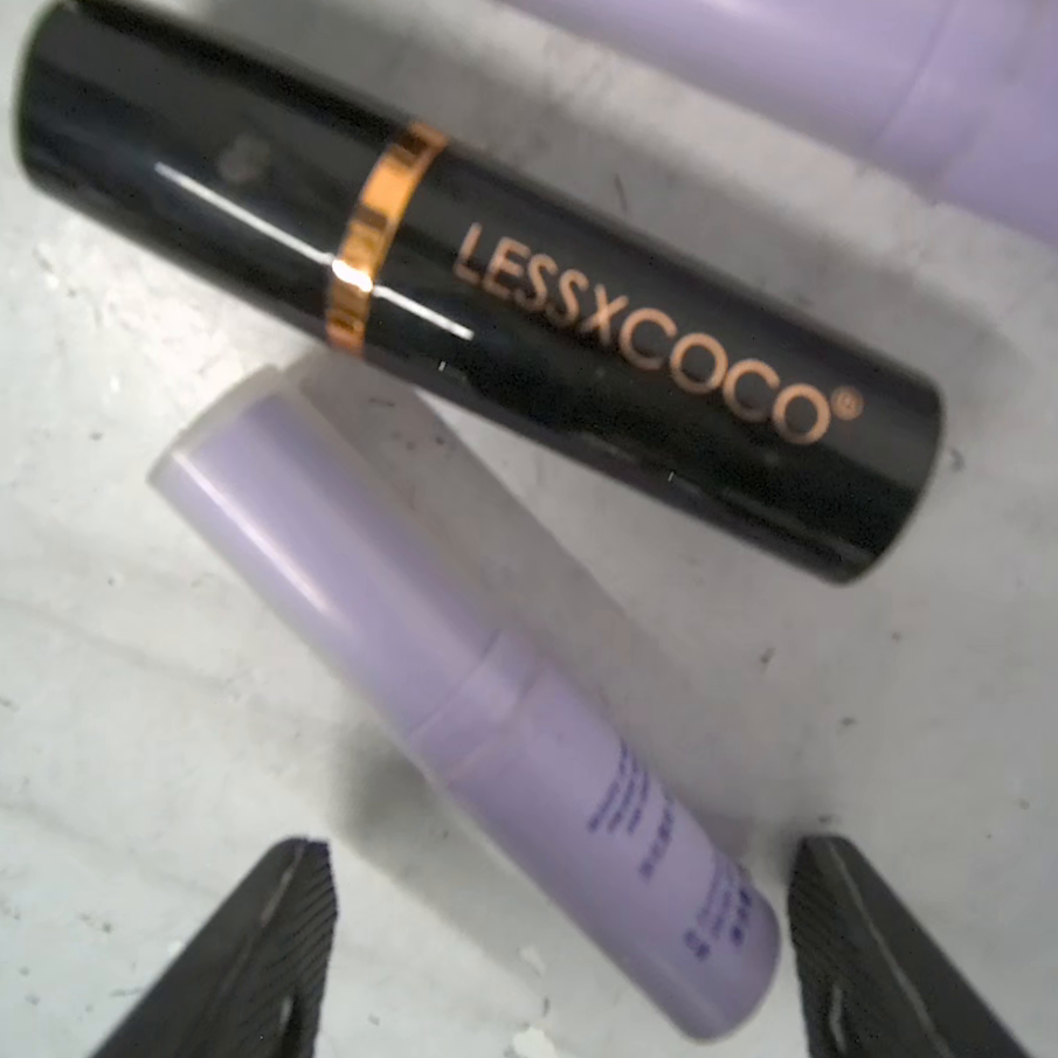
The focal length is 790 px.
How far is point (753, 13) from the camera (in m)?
0.061
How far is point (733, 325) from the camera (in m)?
0.066
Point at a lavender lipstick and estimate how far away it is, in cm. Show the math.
Position in the image: (441, 691)
Edge pixels: (206, 415), (759, 1001)
Size in pixels = √((759 - 206)² + (1001 - 415)²) = 806 px
True size ≈ 8.4 cm
Distance = focal length × true size / size in pixels = 790 × 8.4 / 806 = 8.2 cm
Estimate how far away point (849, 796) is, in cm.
9.3
